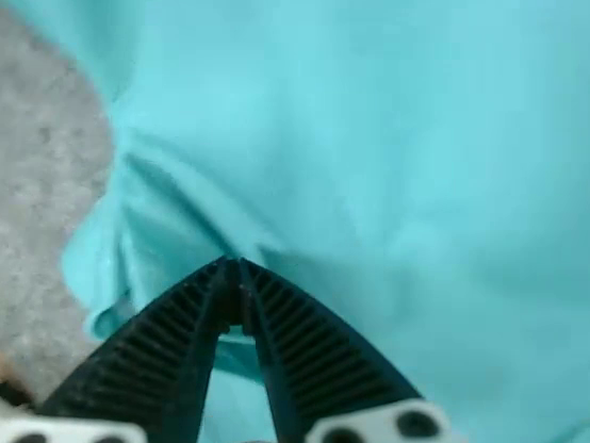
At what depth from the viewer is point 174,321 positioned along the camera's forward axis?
0.335 ft

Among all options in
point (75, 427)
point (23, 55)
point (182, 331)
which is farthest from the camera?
point (23, 55)

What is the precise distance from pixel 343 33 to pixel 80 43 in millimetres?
63

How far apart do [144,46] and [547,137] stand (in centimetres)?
9.8

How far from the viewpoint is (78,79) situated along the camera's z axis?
12.4 cm

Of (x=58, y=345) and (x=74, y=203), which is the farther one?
(x=58, y=345)

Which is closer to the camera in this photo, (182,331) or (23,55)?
(182,331)

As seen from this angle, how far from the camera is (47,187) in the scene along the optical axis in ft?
0.472

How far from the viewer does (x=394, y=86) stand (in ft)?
0.379

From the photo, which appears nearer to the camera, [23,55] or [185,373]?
[185,373]

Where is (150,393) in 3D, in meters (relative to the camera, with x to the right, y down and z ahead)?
(-0.025, 0.030, 0.084)

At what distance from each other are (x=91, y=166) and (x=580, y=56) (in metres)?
0.126

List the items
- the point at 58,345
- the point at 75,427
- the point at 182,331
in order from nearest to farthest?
the point at 75,427
the point at 182,331
the point at 58,345

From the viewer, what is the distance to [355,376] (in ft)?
0.298

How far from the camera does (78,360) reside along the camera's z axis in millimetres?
185

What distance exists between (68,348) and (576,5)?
0.622 feet

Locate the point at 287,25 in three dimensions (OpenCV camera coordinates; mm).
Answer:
(-2, -46, 112)

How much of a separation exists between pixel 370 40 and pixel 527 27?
0.033 m

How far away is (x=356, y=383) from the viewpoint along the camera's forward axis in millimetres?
89

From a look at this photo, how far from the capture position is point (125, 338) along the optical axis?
0.317 ft

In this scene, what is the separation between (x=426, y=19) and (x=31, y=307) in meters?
0.159

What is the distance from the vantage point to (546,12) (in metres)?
0.104

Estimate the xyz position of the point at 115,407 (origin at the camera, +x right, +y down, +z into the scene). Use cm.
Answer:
(-3.0, 3.1, 8.1)
